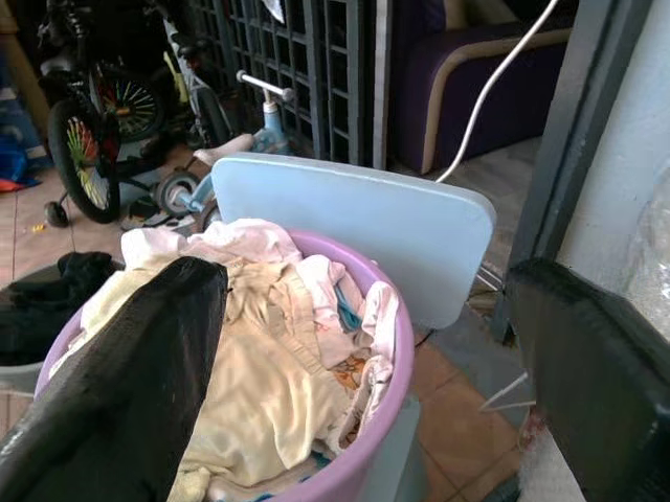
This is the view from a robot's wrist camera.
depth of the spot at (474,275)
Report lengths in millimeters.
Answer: From where the picture was taken, the spot at (474,275) is about 496 mm away.
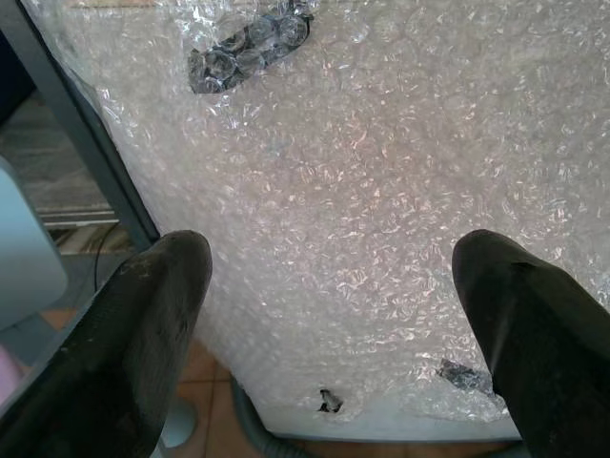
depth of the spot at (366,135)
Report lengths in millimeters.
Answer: From where the picture was taken, the spot at (366,135) is about 161 mm away.
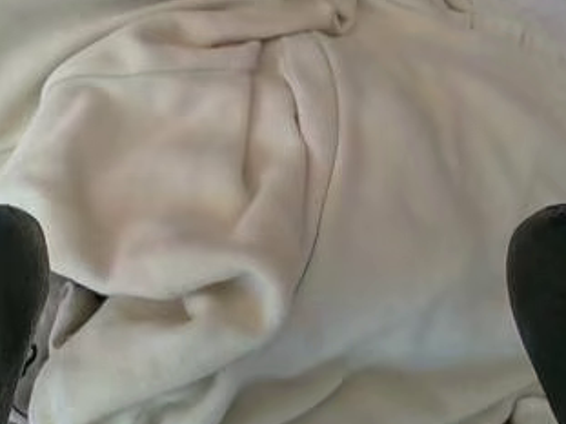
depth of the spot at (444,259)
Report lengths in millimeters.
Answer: From where the picture was taken, the spot at (444,259) is about 187 mm away.
